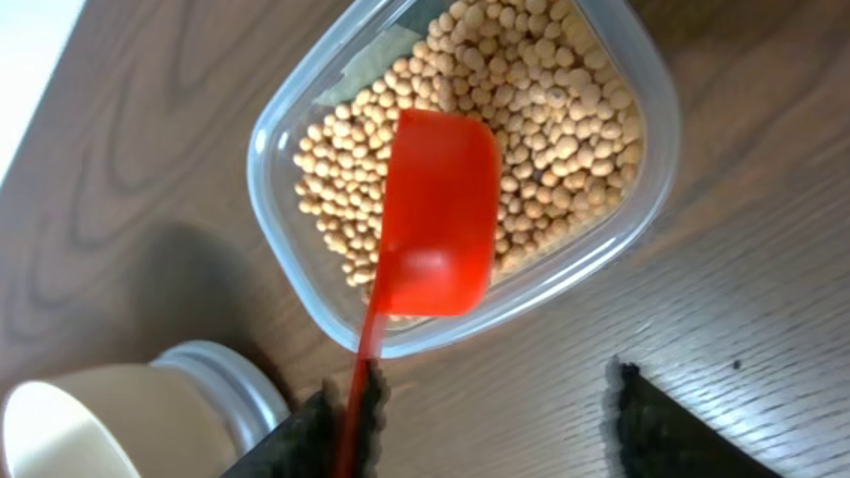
**My hand camera: how far up or down to the scoop from my aim?**
18mm up

**Along the approach vector, what's the offset from the TCP to the scoop?
a) 95mm
b) 44mm
c) 206mm**
b) 44mm

**Find the left/right offset of the scoop relative to the tips of the gripper.**
6mm to the left

